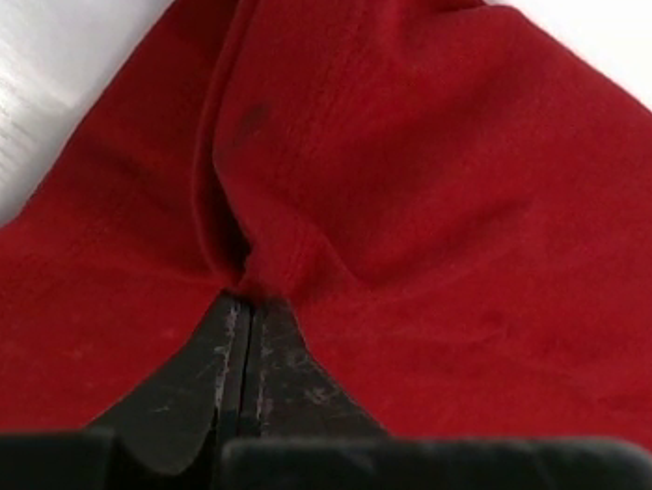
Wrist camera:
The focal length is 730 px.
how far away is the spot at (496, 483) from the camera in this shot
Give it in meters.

0.033 m.

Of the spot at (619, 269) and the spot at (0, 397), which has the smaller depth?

The spot at (0, 397).

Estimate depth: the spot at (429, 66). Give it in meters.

0.206 m.

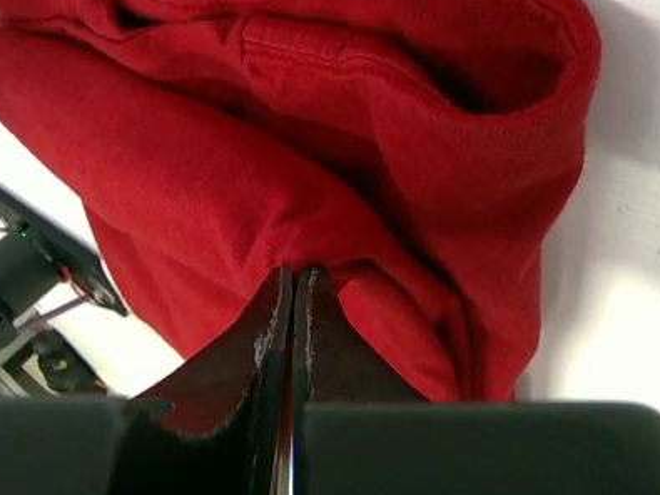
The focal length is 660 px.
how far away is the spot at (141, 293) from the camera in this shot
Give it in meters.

0.324 m.

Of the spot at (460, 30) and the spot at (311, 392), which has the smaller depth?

The spot at (311, 392).

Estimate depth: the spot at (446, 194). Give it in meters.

0.147 m.

